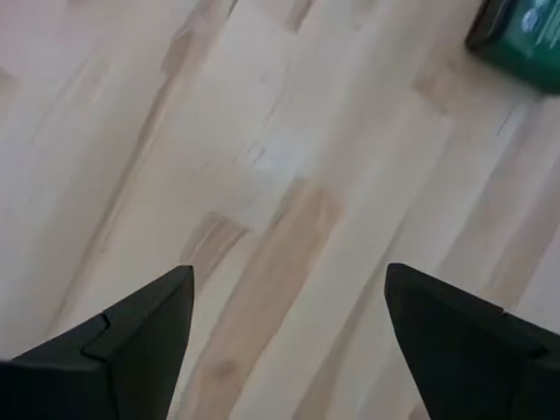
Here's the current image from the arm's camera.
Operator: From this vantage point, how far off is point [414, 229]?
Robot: Approximately 0.28 metres.
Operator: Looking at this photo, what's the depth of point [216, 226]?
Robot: Its depth is about 0.25 metres.
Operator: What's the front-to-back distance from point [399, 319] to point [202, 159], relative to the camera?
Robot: I'd say 0.15 metres.
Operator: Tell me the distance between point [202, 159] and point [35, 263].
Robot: approx 0.13 metres
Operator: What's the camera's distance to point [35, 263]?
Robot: Roughly 0.23 metres.
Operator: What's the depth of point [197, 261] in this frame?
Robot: Estimated at 0.26 metres.
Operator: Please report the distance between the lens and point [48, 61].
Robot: Roughly 0.22 metres.
